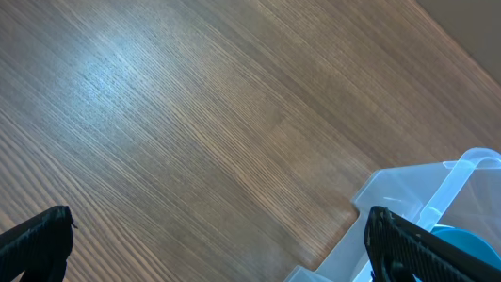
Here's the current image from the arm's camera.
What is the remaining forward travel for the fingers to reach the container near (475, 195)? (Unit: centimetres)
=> 17.5 centimetres.
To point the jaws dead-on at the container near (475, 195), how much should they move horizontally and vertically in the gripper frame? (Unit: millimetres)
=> Right by 264 millimetres, down by 143 millimetres.
